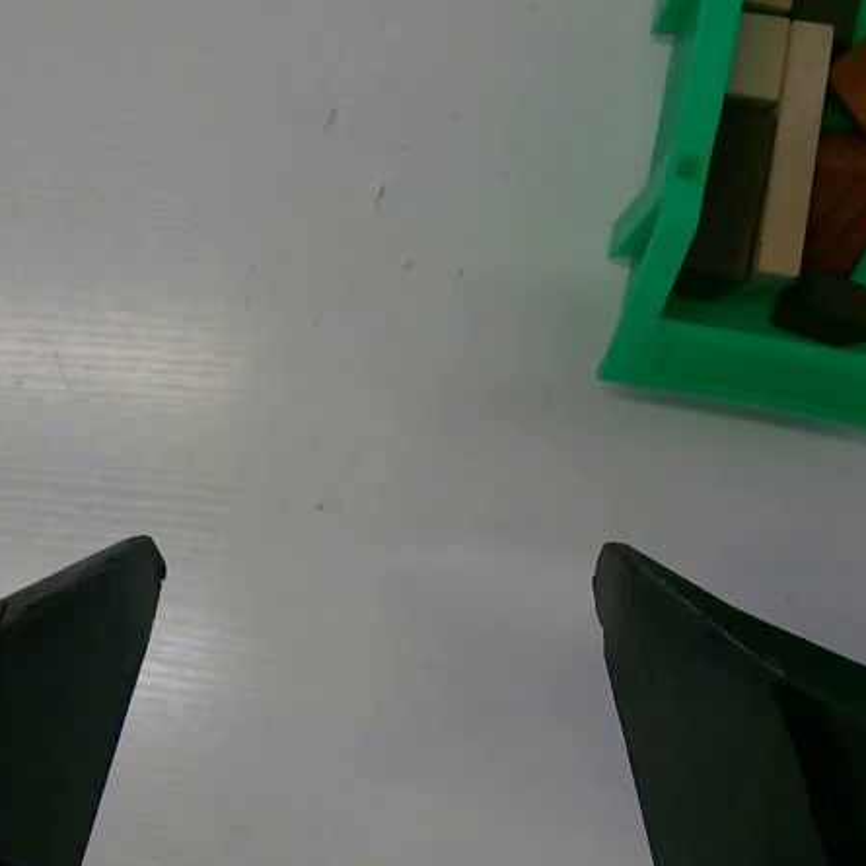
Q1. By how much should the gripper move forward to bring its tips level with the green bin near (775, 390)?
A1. Around 10.6 cm to go.

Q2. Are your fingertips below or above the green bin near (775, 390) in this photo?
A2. In the photo, the fingertips are below the green bin near (775, 390).

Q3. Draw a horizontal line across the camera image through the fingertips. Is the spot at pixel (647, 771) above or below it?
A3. In the camera image, the spot at pixel (647, 771) is below the fingertips.

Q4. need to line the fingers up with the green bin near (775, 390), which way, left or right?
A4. My answer: right.

